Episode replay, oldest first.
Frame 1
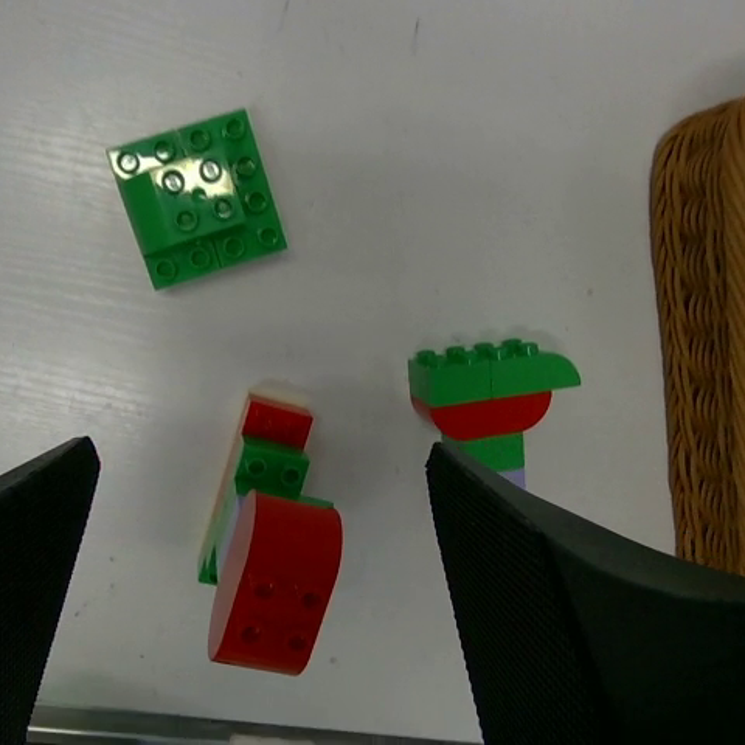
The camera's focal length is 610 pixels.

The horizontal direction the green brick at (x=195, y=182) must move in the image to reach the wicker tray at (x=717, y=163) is right.
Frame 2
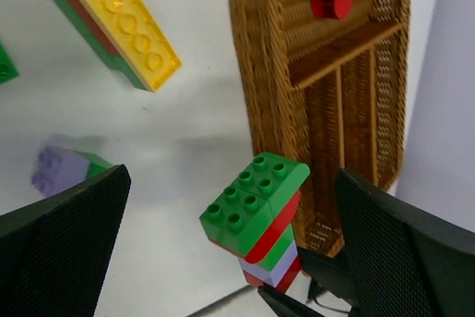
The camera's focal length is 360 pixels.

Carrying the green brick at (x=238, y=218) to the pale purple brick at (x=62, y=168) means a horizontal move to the left in the frame.
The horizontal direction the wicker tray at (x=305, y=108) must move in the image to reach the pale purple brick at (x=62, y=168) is left.
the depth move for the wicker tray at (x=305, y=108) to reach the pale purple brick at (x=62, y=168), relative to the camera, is closer
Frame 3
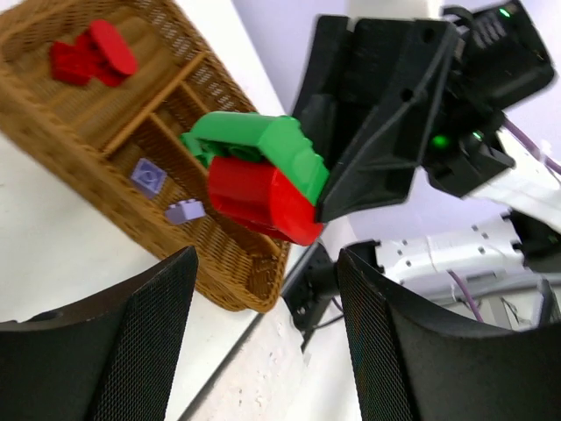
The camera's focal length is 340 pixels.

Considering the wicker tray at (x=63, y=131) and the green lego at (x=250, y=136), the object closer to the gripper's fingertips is the green lego.
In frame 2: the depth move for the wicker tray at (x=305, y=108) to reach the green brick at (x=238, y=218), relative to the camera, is closer
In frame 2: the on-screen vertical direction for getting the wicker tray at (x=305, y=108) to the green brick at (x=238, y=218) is down
